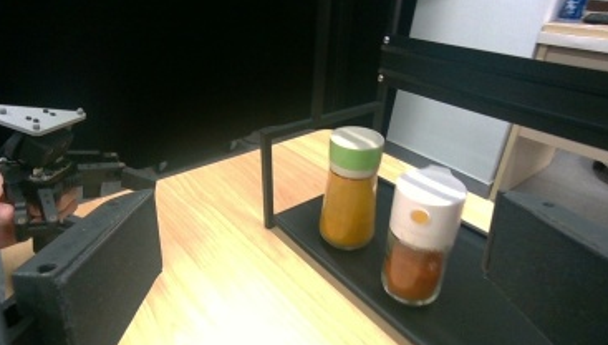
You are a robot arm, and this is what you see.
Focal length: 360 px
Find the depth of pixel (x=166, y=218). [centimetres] Close to 48.6 centimetres.
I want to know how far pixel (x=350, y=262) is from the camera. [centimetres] I'd say 40.6 centimetres.
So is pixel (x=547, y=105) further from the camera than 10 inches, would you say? yes
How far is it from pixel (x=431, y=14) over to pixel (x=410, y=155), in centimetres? approx 71.1 centimetres
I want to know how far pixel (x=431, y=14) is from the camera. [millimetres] Looks like 1686 millimetres.
